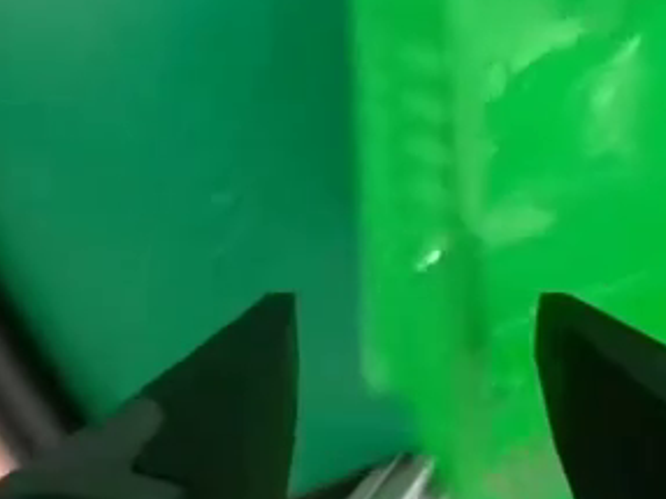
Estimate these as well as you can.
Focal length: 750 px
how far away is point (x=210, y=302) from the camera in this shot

I'd say 23.4 centimetres.

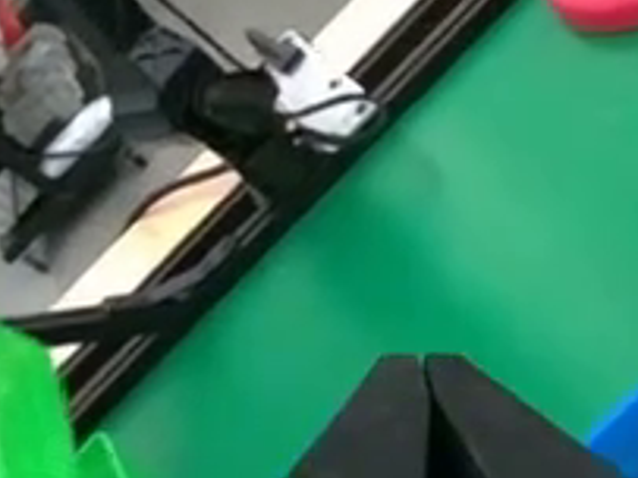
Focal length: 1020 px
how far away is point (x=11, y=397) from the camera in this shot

I'd say 53.0 centimetres.

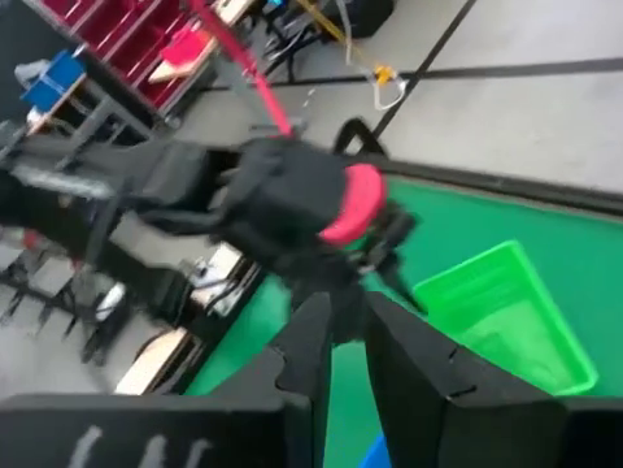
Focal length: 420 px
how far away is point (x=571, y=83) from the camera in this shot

I'd say 156.3 centimetres.

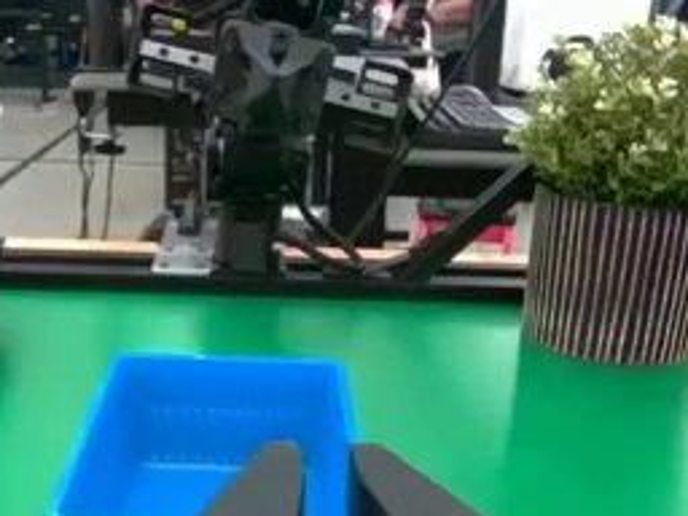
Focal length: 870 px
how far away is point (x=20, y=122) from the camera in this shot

I'd say 589.9 centimetres.

